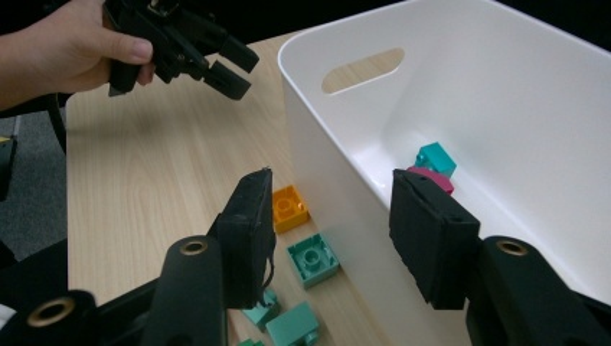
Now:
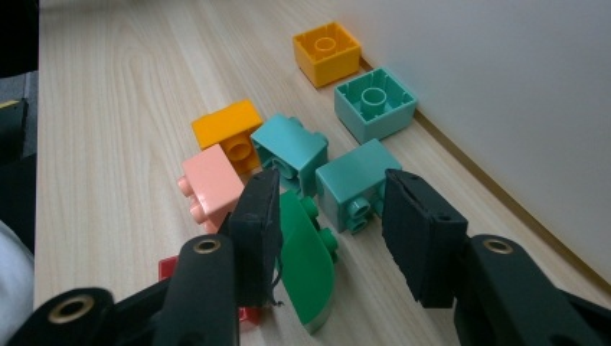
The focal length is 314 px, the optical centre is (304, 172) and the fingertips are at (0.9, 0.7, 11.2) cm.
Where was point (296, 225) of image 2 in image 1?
out of view
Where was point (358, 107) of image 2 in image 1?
[300, 266]
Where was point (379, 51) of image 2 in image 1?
[319, 218]
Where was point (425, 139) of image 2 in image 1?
[346, 283]
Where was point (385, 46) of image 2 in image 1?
[325, 218]
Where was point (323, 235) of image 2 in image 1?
out of view
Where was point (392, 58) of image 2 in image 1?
[327, 226]
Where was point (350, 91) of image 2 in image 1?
[296, 251]
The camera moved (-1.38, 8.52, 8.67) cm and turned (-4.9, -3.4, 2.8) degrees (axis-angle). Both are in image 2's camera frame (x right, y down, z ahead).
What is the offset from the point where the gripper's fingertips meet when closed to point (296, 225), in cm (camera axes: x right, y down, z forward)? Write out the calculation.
Match in image 1: out of view, so can't triangulate
Depth ≈ 11.9 cm
Right of the camera = (x − centre x) × depth ÷ focal length = (296 − 304) × 11.9 ÷ 314 = -0.3 cm
Down from the camera = (y − centre y) × depth ÷ focal length = (225 − 172) × 11.9 ÷ 314 = 2.0 cm
From the fingertips = (right, down, depth) − fingertips = (-0.3, 2.0, 11.9) − (0.9, 0.7, 11.2) = (-1.2, 1.3, 0.7) cm
Between the fingers? maybe
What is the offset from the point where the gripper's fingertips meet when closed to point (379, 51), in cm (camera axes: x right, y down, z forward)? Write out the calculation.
Match in image 1: (319, 218)
Lens distortion: small
Corrected for the turn = (319, 218) rotated by (4.9, 3.4, -2.8) degrees = (339, 190)
Parallax in y = 190 − 51 = 139 px
Pixels from centre = 190 − 172 = 18 px
Depth = (focal length × move down − pixels from centre × move ahead) ÷ parallax = (314 × 8.52 − 18 × 8.67) ÷ 139 = (2675.28 − 156.06) ÷ 139 = 2519.22 ÷ 139 = 18.1 cm
Right of the camera = (x − centre x) × depth ÷ focal length = (379 − 304) × 18.1 ÷ 314 = 4.3 cm
Down from the camera = (y − centre y) × depth ÷ focal length = (51 − 172) × 18.1 ÷ 314 = -7.0 cm
From the fingertips = (right, down, depth) − fingertips = (4.3, -7.0, 18.1) − (0.9, 0.7, 11.2) = (3.4, -7.7, 6.9) cm
Between the fingers? no
